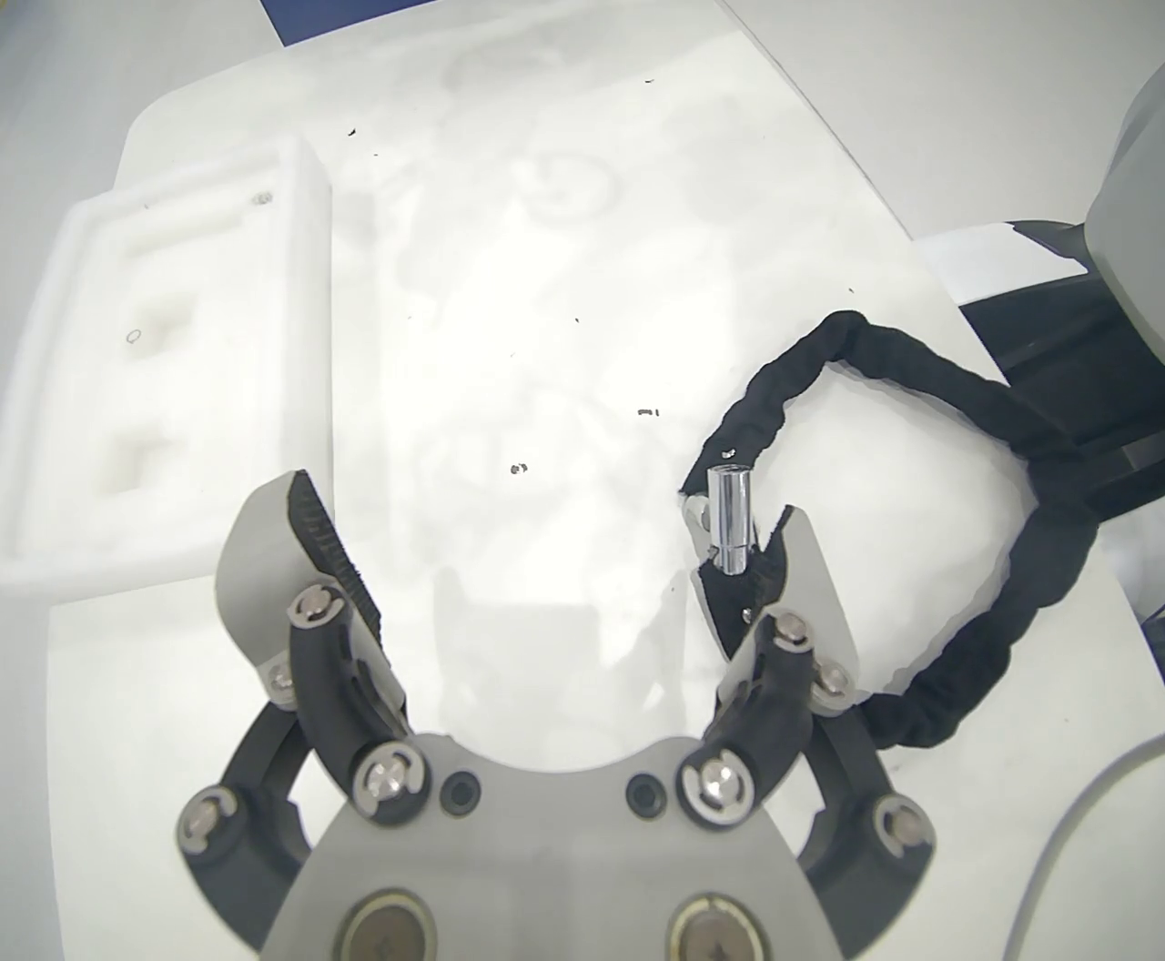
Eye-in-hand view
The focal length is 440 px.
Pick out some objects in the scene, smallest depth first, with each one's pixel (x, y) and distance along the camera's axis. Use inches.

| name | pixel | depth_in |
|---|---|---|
| black chain bike lock | [1023, 573] | 7.6 |
| white foam tray | [173, 361] | 10.0 |

